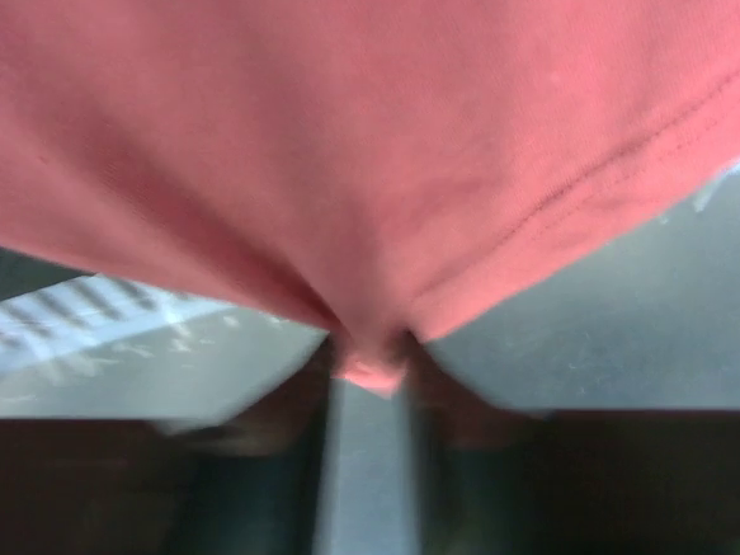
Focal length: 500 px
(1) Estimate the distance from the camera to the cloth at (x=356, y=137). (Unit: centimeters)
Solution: 10.0
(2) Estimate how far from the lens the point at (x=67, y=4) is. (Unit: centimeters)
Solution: 7.9
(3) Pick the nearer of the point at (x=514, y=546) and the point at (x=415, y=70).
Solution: point at (x=514, y=546)
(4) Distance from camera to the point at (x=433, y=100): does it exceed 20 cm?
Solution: nope
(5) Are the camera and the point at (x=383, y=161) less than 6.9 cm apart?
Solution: nope
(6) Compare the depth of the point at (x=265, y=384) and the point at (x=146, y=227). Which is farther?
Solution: point at (x=265, y=384)
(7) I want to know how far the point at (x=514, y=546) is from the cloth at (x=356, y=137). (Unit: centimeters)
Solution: 7.8
